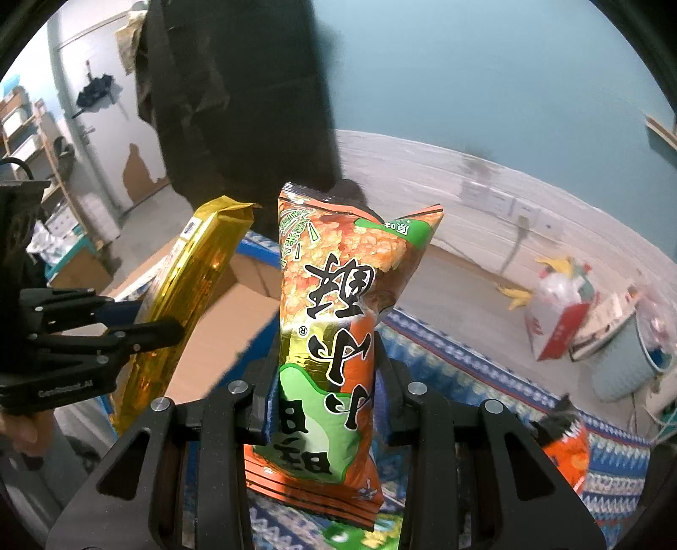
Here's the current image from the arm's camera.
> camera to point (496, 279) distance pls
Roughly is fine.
0.79 metres
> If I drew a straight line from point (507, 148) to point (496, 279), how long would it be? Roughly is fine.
0.46 metres
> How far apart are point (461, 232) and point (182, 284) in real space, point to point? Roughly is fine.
0.86 metres
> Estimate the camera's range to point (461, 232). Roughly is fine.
0.80 metres
